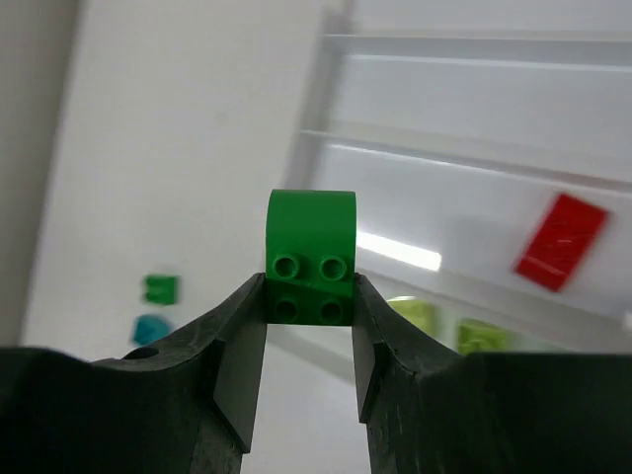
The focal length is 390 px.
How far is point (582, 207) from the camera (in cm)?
24.3
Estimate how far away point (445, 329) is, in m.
0.292
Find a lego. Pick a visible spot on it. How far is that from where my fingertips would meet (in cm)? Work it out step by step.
Where the fingertips would meet: at (309, 284), depth ≈ 14.9 cm
Lego: at (310, 226), depth ≈ 13.3 cm
Ahead = object depth - fingertip depth = 13.3 - 14.9 = -1.6 cm
Right of the fingertips ≈ 0.1 cm
Down from the fingertips ≈ -2.2 cm
Straight-line distance = √(ahead² + right² + down²) = √((-1.6)² + 0.1² + (-2.2)²) = 2.7 cm
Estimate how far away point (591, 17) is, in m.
0.257
